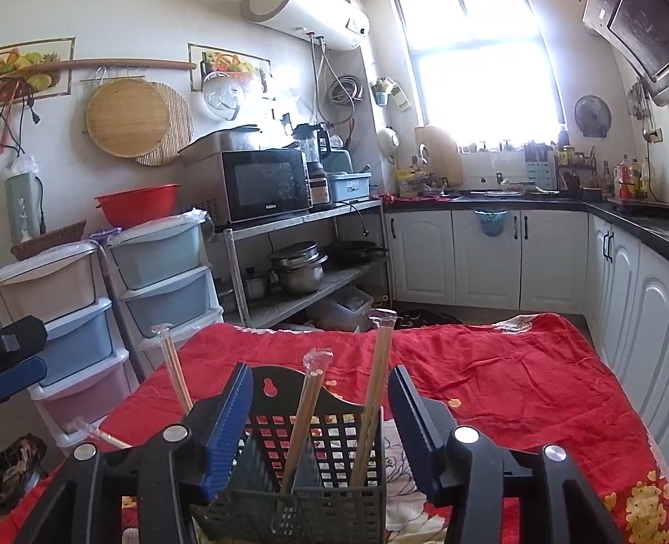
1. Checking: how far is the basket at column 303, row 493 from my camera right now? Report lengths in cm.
around 17.6 cm
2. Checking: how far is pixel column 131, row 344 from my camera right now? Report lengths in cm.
around 82.4 cm
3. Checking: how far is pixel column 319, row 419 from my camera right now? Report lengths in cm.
around 24.1 cm
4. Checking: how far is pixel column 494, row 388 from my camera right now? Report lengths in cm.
around 37.6 cm
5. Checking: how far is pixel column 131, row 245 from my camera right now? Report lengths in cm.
around 76.7 cm
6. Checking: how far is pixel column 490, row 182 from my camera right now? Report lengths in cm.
around 204.6 cm
